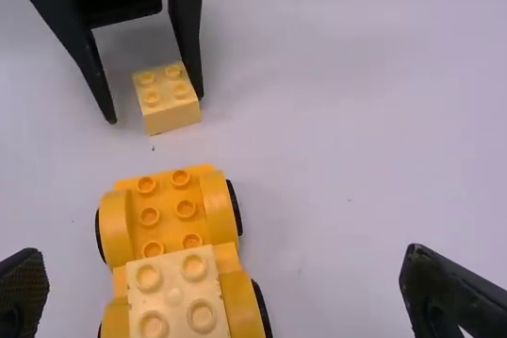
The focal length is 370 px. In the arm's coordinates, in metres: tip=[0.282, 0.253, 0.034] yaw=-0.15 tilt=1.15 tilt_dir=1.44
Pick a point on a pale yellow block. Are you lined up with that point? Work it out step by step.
Pale yellow block: at (177, 315)
Going straight down, the gripper lands at: (227, 305)
Offset right in the picture: about -0.017 m
Offset up in the picture: about -0.003 m
Picture right, in the arm's axes = (cos(yaw), sin(yaw)) = (cos(-0.15), sin(-0.15)) = (0.989, -0.149)
Picture up, in the arm's axes = (-sin(yaw), cos(yaw)) = (0.149, 0.989)
Move = offset right * picture right + offset up * picture up = -0.017 * (0.989, -0.149) + (-0.003) * (0.149, 0.989) = (-0.017, 0.000) m
Target = tip + move = (0.282, 0.253) + (-0.017, 0.000) = (0.265, 0.253) m
Length of the move = sqrt((-0.017)^2 + 0.000^2) = 0.017 m
Lined up (within 0.02 m)? 0.017 < 0.02, so yes
